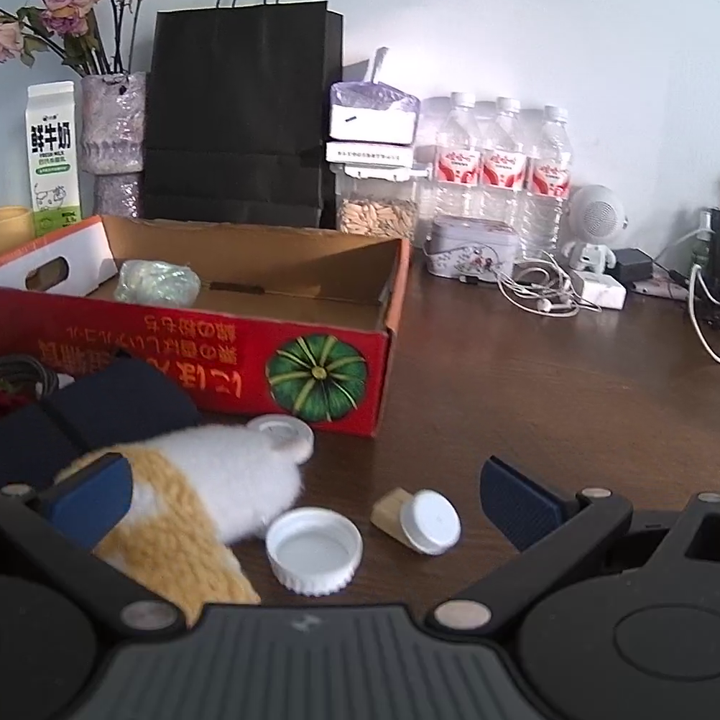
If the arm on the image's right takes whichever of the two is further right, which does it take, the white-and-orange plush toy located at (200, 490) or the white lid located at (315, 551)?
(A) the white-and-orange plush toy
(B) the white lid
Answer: B
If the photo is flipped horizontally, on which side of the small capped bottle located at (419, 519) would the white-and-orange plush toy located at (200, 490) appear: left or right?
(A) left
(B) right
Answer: B
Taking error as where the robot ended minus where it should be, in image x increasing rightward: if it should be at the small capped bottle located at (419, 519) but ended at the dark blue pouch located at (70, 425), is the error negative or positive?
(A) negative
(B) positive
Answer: A
